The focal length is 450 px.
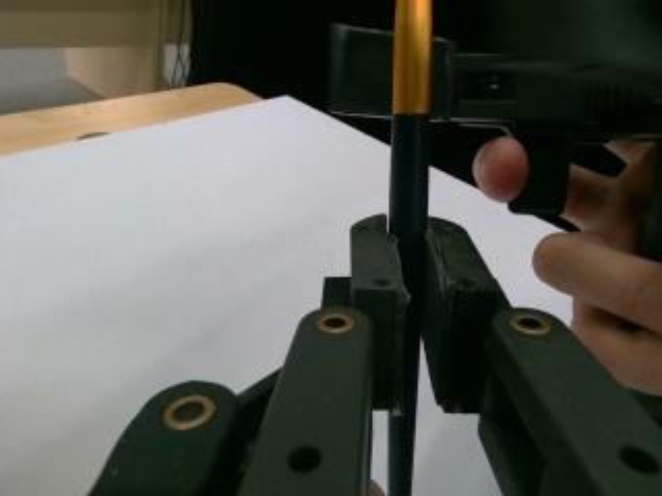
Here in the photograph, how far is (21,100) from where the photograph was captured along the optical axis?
5.887 ft

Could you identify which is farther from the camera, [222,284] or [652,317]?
[222,284]

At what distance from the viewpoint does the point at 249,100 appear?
58.1cm

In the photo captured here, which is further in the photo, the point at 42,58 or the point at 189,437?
the point at 42,58

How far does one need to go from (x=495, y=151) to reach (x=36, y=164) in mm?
337

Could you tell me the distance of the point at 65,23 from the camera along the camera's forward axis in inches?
56.24

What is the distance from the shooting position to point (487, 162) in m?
0.134

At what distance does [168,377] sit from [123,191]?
0.171m

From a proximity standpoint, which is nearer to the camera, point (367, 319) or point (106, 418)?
point (367, 319)

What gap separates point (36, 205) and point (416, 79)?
29.7cm

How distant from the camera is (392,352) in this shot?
7.8 cm

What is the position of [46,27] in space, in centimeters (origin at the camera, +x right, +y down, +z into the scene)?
(-85.8, -66.8, 139.7)

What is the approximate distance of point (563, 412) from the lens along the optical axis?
52 millimetres

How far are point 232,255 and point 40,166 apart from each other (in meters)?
0.162

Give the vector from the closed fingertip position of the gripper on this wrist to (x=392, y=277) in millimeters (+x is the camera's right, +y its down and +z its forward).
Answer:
(-6, -1, -31)

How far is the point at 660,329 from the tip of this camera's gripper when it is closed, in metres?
0.074

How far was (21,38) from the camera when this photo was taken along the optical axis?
136.2 cm

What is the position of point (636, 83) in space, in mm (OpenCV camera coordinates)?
(84, -45, 117)

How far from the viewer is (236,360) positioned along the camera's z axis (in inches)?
9.54

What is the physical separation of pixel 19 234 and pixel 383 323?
0.923ft

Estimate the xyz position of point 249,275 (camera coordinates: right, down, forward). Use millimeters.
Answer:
(-53, 18, 297)

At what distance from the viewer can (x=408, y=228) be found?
0.098 meters

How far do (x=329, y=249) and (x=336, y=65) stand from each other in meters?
0.223

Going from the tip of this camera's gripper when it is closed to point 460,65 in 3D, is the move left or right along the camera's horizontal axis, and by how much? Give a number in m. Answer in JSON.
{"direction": "right", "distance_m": 0.025}

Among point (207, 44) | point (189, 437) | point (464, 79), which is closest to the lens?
point (189, 437)

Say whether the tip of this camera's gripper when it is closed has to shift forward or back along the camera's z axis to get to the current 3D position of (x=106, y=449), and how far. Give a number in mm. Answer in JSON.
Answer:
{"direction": "forward", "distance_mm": 81}

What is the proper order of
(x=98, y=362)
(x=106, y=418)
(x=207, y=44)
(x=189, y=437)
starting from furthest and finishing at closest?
(x=207, y=44), (x=98, y=362), (x=106, y=418), (x=189, y=437)
